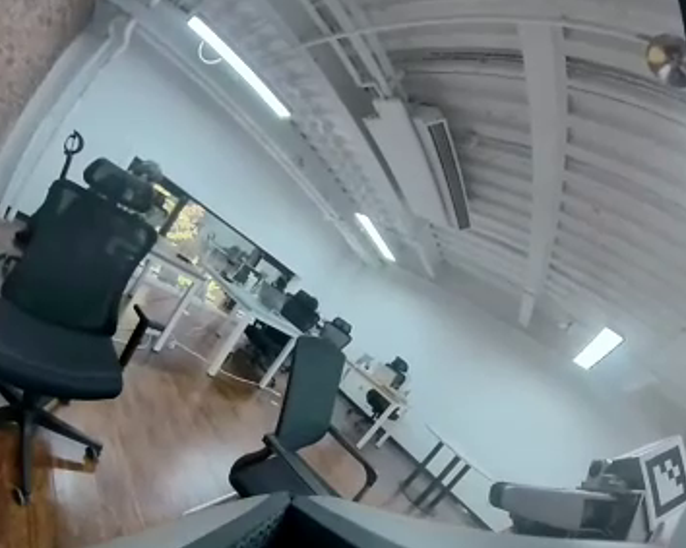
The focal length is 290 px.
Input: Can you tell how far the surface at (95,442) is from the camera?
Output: About 774 millimeters from the camera.
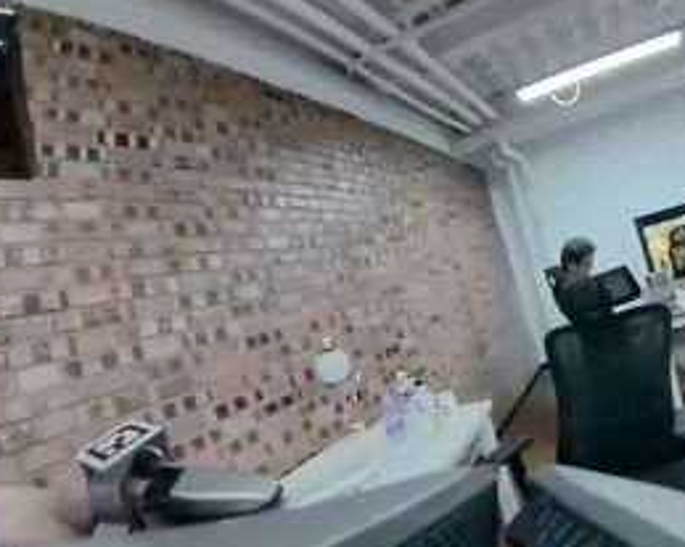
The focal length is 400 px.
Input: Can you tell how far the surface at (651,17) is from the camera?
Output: About 2289 millimeters from the camera.
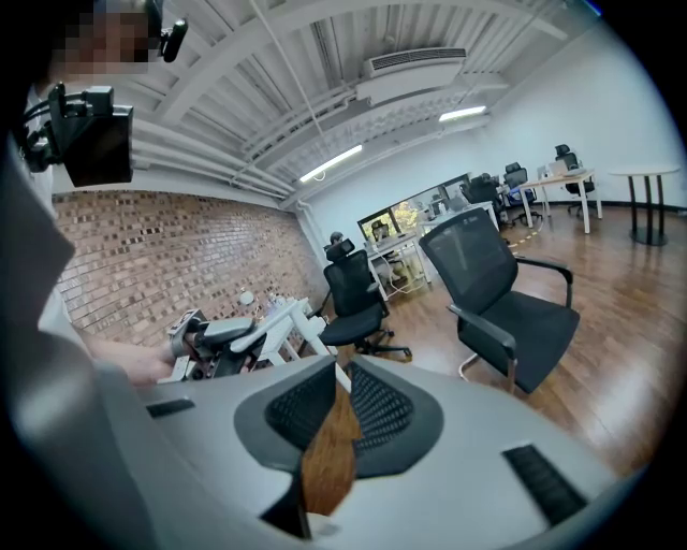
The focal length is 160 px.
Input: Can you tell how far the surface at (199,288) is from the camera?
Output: About 1150 millimeters from the camera.
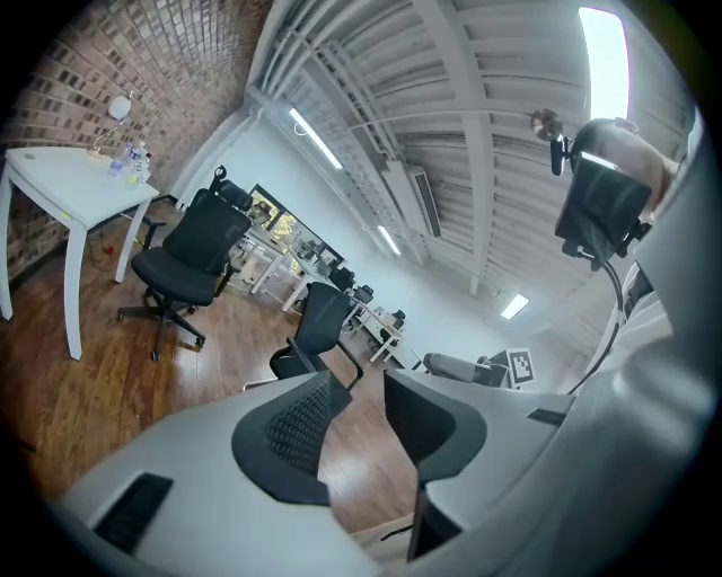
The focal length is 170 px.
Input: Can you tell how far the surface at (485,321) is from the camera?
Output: About 3458 millimeters from the camera.
